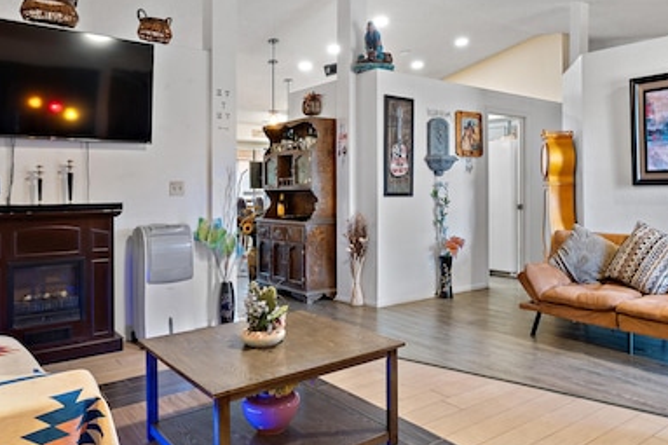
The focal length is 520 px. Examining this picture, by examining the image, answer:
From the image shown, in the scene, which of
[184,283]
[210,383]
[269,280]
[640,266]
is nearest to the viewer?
[210,383]

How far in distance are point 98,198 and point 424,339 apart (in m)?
2.76

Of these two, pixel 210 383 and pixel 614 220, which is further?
pixel 614 220

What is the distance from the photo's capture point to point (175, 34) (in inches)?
241

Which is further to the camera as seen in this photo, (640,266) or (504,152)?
(504,152)

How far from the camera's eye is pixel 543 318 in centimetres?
459

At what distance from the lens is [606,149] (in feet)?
14.8

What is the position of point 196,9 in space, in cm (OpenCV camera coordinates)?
(-147, -232, 569)

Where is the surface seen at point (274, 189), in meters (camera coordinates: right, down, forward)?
(-0.70, -0.42, 6.50)

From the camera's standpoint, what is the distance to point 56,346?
3859 millimetres

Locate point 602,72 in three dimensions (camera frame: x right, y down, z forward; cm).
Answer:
(249, -139, 448)

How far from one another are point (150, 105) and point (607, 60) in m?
3.99

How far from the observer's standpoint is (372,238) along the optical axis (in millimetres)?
5343

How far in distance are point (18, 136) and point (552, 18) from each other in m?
5.63

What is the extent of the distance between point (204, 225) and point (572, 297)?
2.99 metres

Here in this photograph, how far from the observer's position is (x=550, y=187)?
191 inches

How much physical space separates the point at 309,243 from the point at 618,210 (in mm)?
3089

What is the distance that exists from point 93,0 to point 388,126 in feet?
10.3

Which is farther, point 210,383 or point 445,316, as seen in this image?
point 445,316

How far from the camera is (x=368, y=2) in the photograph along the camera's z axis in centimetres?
574

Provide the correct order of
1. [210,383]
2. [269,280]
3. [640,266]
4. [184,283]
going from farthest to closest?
[269,280] → [184,283] → [640,266] → [210,383]

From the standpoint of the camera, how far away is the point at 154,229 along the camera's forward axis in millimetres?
4214

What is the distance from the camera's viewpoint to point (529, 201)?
6.77 m
